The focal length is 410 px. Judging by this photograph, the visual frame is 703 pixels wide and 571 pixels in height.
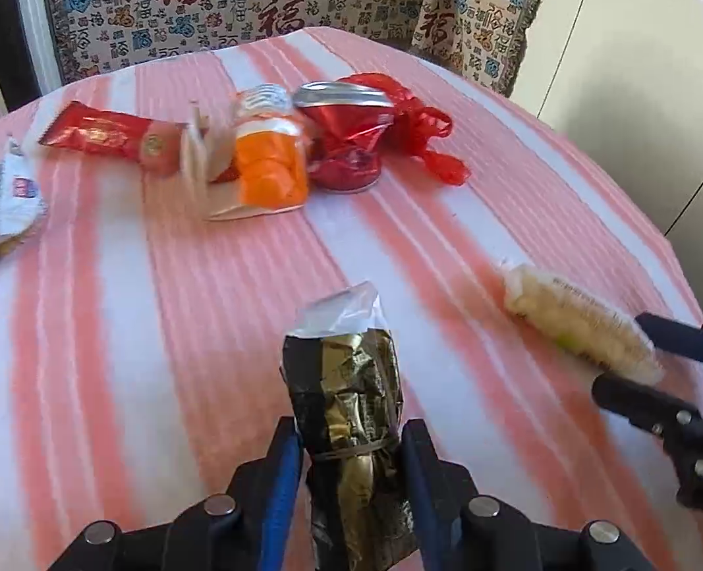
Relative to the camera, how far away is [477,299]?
0.184 m

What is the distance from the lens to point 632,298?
19.7 centimetres

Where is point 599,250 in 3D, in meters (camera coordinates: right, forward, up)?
(0.155, 0.218, 0.025)

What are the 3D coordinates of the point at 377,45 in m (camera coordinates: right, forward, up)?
(0.027, 0.374, 0.256)

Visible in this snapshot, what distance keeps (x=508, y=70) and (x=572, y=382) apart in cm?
94.2

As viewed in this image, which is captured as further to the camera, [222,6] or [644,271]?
[222,6]

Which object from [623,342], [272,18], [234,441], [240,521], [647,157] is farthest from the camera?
[272,18]

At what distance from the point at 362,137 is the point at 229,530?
0.187 m

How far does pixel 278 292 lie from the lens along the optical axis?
0.569 ft

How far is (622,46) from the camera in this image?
0.556 metres

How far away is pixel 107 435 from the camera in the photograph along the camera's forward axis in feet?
0.401

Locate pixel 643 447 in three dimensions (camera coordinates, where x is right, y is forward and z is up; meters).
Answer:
(0.138, 0.141, -0.072)

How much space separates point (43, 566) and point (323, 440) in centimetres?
11.8

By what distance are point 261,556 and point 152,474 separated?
7.8 centimetres

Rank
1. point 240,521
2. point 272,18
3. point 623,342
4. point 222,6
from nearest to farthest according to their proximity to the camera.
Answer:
point 240,521, point 623,342, point 222,6, point 272,18

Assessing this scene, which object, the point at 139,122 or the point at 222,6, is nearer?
the point at 139,122

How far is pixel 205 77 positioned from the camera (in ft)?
1.001

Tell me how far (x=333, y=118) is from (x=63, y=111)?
0.208 m

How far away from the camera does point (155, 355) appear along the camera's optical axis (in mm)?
146

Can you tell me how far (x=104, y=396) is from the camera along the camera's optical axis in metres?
0.132

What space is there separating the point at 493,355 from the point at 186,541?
0.141 m

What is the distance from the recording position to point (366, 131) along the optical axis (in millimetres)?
203

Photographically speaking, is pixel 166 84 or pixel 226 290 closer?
pixel 226 290
